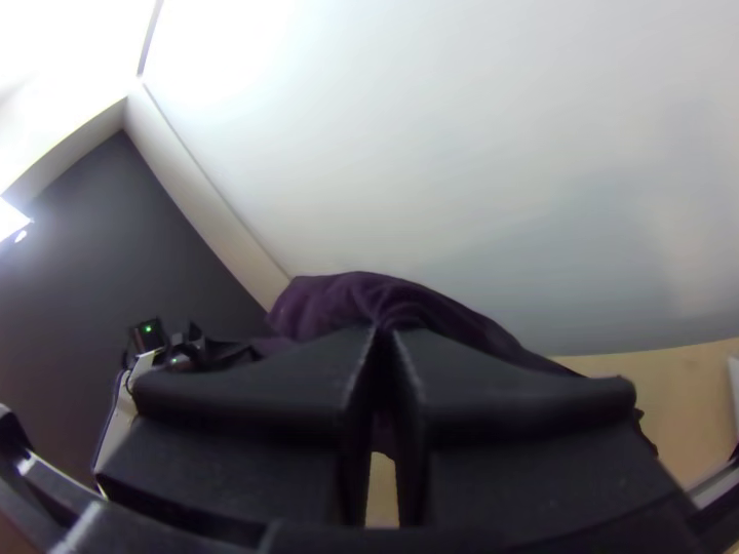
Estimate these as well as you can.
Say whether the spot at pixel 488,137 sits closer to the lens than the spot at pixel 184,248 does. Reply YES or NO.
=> YES
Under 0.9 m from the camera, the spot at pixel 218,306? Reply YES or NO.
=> NO
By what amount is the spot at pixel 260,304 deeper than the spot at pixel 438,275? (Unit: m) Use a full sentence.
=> Taking the spot at pixel 438,275 as the reference, the spot at pixel 260,304 is farther away by 0.992 m.
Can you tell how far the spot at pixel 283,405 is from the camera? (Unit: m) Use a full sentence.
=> The camera sees the spot at pixel 283,405 at a depth of 0.041 m.
